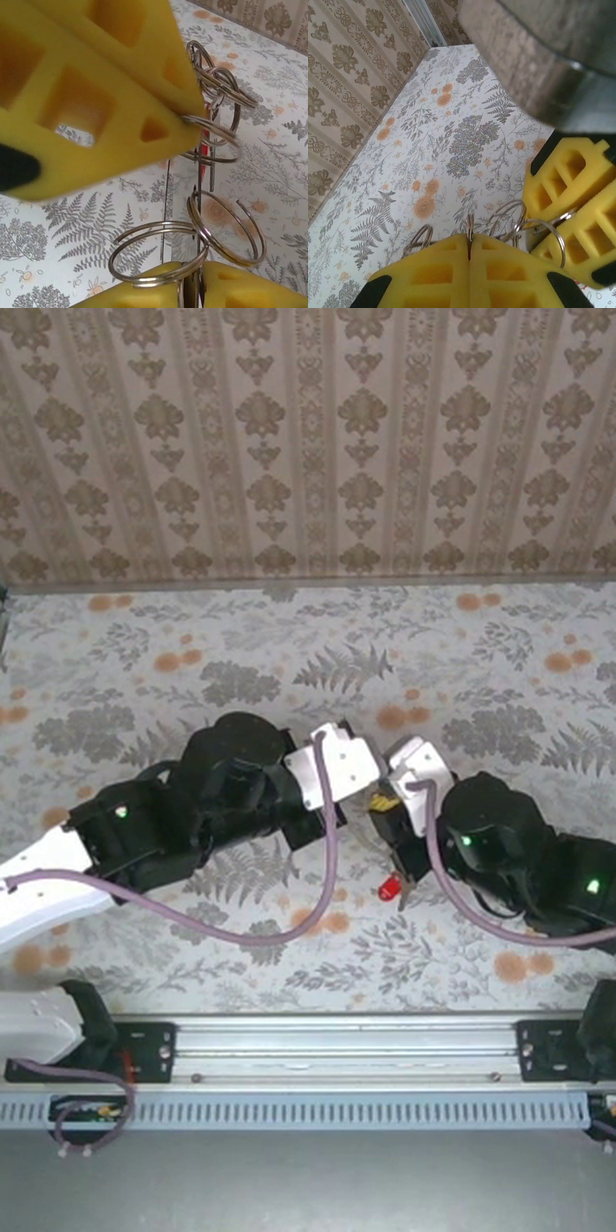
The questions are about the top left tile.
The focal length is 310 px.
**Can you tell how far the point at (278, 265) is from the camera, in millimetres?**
336 millimetres

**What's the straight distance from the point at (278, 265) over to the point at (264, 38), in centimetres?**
48.7 centimetres

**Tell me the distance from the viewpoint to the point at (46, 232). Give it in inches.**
15.1 inches

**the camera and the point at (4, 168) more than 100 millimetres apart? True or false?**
False

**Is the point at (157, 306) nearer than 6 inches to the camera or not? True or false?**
True

